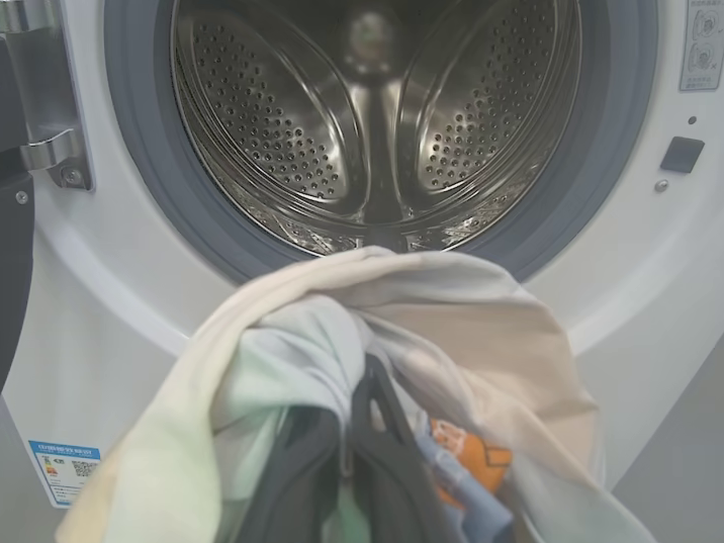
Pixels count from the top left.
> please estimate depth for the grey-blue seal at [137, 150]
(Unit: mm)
approx. 318 millimetres
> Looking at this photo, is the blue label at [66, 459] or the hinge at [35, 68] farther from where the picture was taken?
the blue label
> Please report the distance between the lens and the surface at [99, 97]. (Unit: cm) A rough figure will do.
approx. 30 centimetres
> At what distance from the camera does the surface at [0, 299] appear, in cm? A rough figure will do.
approx. 27 centimetres
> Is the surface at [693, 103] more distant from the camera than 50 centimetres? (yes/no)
no
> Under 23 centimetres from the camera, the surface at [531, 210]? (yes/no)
no
